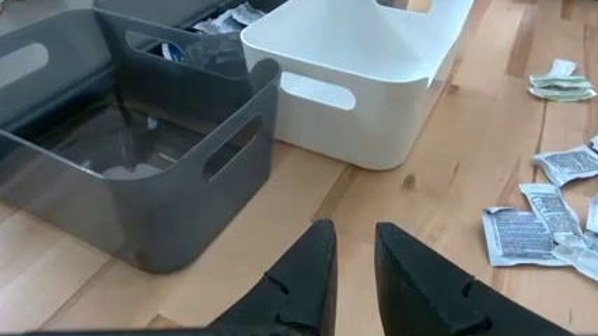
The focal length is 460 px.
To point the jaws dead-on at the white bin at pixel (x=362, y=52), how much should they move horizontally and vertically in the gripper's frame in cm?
Right: 3.5cm and up: 0.0cm

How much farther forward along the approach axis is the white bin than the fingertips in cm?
39.4cm

